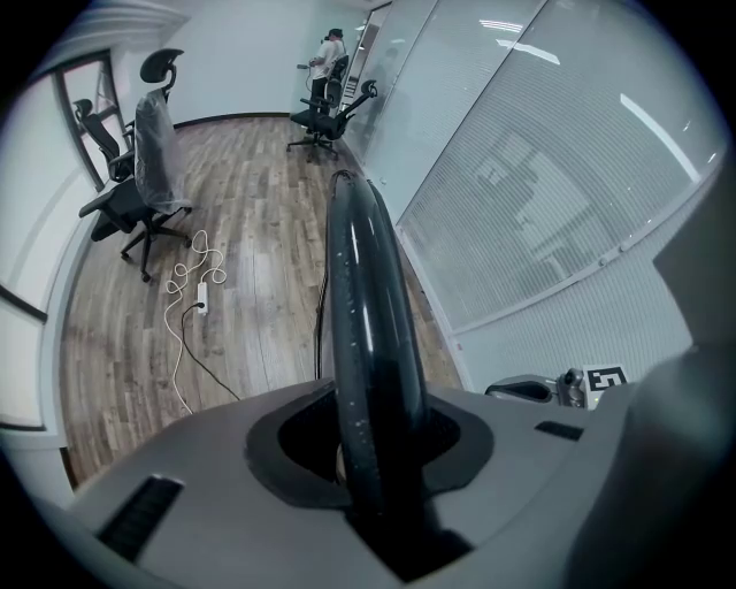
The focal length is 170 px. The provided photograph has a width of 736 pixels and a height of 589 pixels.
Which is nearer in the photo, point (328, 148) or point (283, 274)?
point (283, 274)

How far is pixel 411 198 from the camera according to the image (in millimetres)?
1373

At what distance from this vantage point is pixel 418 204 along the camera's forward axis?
1.329 metres

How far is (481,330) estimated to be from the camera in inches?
40.08

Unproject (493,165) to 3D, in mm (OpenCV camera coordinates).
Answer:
(711, -739, 724)

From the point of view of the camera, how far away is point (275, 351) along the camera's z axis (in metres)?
0.898

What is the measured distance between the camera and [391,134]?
137.3cm

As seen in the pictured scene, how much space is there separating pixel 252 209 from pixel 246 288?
747mm

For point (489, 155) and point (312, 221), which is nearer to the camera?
point (489, 155)

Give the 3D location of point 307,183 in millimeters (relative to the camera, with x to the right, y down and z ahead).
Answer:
(-633, -1158, 1572)

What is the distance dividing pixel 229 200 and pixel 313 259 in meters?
1.010

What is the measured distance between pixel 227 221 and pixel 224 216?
6.6 cm

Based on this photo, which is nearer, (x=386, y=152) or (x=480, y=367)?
(x=480, y=367)

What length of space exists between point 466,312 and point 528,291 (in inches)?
17.45

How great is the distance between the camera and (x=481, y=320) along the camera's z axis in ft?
3.318

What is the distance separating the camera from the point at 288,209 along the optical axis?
4.401ft

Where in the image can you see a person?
(330, 52)

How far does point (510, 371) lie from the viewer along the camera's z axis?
0.846 metres
